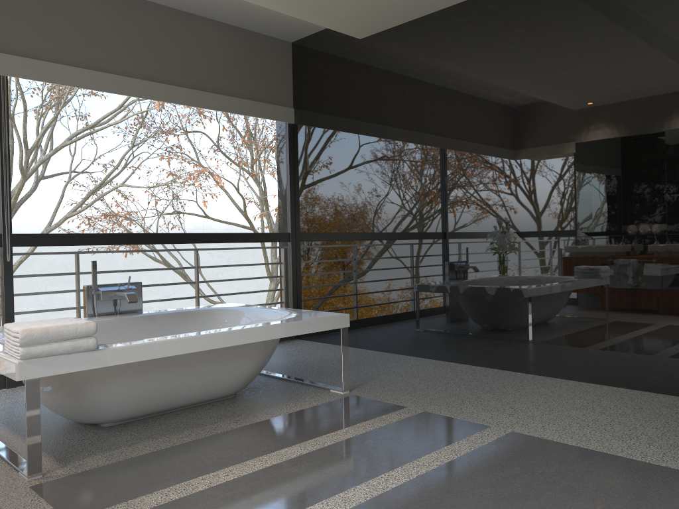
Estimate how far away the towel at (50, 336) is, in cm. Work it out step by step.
Edge pixels: (4, 342), (95, 333)
True span ≈ 41.2 cm
Apparent span = √((95 − 4)² + (342 − 333)²) = 91 px
Focal length ≈ 590 px
Distance from the camera = focal length × true span ÷ apparent span = 590 × 41.2 ÷ 91 = 267.1 cm
